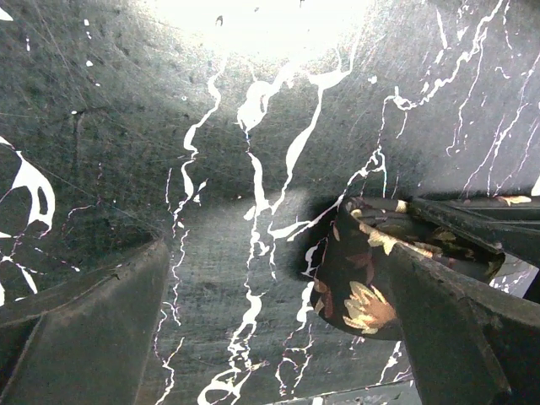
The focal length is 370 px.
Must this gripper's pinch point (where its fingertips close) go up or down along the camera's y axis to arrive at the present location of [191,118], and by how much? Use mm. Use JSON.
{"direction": "up", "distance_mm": 52}

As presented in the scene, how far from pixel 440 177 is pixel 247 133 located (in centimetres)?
12.2

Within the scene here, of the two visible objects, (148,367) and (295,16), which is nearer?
(295,16)

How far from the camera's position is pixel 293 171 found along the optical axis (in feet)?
0.559

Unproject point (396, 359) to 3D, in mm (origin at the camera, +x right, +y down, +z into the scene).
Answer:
(96, 119, 272)

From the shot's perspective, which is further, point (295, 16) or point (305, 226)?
point (305, 226)

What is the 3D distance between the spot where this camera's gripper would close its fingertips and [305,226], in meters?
0.041

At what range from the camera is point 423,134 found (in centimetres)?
18.9

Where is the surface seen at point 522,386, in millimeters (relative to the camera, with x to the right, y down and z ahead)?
(47, 34, 65)

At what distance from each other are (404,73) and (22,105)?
0.156 m

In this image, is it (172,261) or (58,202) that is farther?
(172,261)

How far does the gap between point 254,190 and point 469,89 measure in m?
0.127

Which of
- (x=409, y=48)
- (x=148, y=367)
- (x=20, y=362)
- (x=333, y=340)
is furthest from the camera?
(x=333, y=340)

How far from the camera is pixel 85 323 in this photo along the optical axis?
8.8 cm

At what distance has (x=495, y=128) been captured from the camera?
0.680 ft

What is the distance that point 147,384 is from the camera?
0.193 meters

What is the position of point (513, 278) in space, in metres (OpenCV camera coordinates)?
(0.198, 0.061, 0.287)

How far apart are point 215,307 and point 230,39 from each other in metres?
0.126

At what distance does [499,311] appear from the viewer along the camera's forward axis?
7.4cm

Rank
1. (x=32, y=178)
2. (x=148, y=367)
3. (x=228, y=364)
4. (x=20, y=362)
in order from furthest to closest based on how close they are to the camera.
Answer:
(x=228, y=364) > (x=148, y=367) > (x=32, y=178) > (x=20, y=362)

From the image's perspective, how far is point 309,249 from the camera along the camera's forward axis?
0.194m

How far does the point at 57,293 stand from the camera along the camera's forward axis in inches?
3.65

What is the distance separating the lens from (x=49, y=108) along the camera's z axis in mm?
126

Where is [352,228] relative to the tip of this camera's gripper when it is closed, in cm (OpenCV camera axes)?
(3.5, -0.7, 1.9)

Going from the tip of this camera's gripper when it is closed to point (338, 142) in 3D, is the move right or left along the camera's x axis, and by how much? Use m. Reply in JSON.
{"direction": "right", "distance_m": 0.030}

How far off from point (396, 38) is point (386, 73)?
1.5 centimetres

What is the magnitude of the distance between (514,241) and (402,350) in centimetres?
15.0
